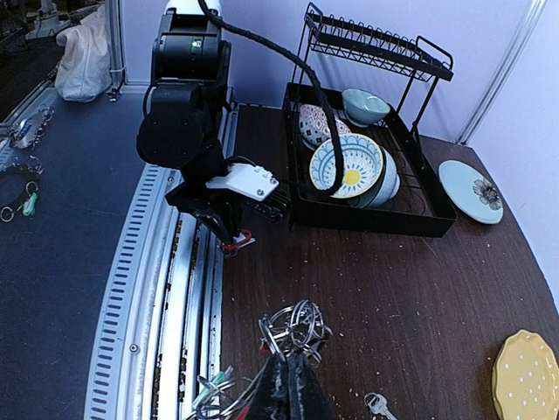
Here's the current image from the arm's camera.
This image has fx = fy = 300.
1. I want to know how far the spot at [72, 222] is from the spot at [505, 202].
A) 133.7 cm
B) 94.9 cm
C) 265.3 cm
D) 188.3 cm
B)
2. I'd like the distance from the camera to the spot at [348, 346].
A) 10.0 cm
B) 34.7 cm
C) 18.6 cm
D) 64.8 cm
B)
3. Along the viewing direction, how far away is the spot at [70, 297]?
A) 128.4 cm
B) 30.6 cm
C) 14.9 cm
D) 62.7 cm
B)
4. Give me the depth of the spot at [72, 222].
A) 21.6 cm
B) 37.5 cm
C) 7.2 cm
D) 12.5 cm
B)
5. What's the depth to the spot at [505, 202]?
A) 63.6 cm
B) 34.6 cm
A)
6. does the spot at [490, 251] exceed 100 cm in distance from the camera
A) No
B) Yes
A)
